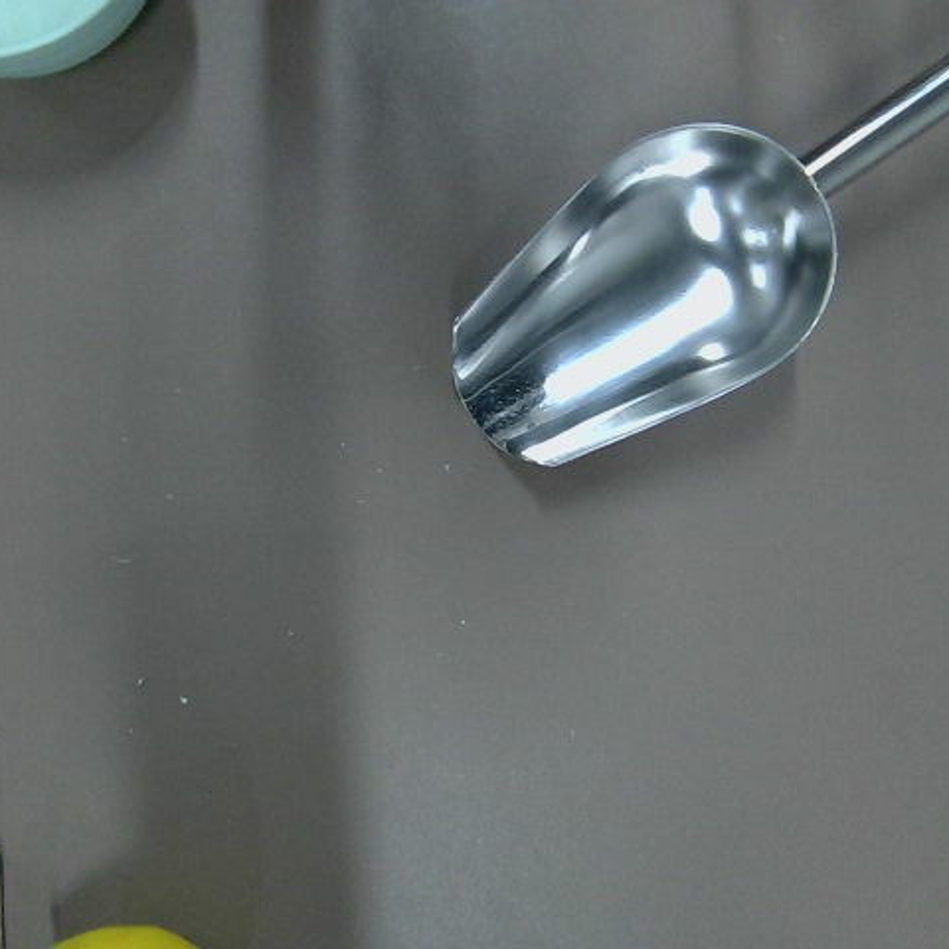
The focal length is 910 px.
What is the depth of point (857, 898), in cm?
35.8
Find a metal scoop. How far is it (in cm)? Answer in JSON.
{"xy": [675, 281], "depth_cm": 34.5}
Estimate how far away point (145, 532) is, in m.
0.376
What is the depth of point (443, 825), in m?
0.365
